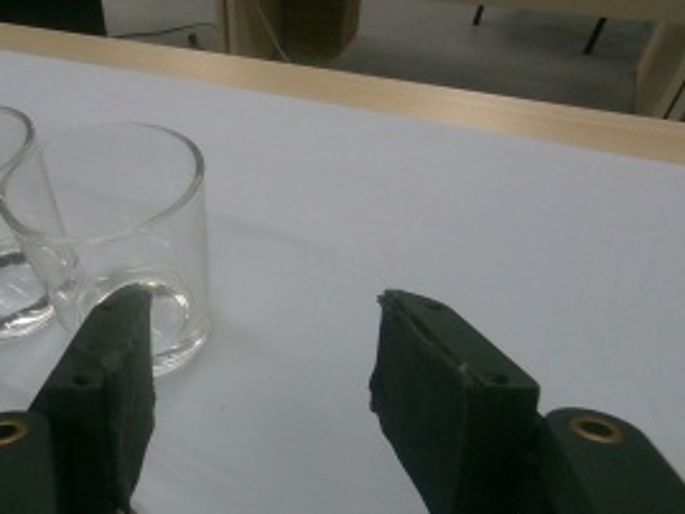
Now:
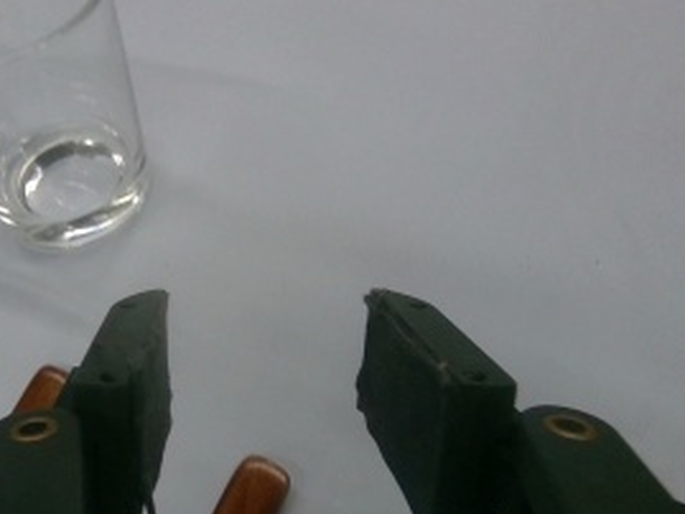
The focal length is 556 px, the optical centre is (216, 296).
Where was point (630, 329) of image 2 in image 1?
hidden
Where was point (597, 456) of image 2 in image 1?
on the gripper
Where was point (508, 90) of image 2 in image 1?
[538, 265]
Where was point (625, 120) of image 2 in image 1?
[649, 303]
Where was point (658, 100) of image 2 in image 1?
[679, 287]
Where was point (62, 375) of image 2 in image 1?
hidden
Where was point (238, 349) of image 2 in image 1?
[286, 496]
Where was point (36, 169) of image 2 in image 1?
hidden
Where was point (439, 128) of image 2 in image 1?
[476, 296]
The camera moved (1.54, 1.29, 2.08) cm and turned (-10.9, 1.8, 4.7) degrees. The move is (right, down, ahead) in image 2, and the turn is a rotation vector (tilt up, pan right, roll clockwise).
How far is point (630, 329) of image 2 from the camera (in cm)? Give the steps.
Same point in image 1: hidden, so can't triangulate
Depth ≈ 17.4 cm
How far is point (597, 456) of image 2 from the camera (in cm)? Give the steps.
Same point in image 1: it moves with the camera, so can't triangulate
Depth ≈ 6.2 cm
